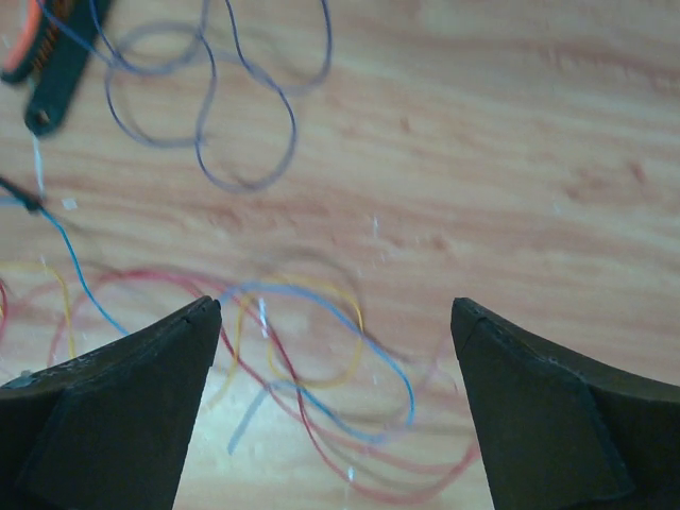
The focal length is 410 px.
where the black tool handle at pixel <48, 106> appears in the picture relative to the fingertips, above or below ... above
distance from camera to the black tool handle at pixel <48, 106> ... 26.8 centimeters
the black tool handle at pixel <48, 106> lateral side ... left
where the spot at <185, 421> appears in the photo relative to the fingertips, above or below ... below
